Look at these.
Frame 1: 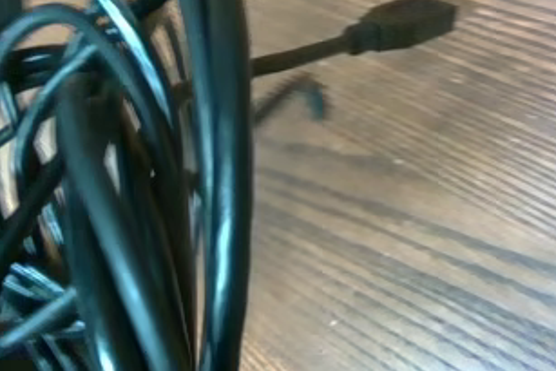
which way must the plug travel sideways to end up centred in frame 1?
Left

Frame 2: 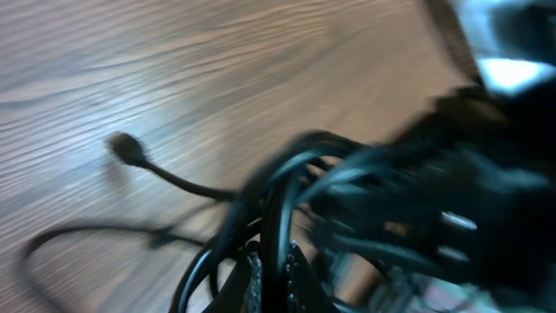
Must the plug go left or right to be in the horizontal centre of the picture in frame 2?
Right

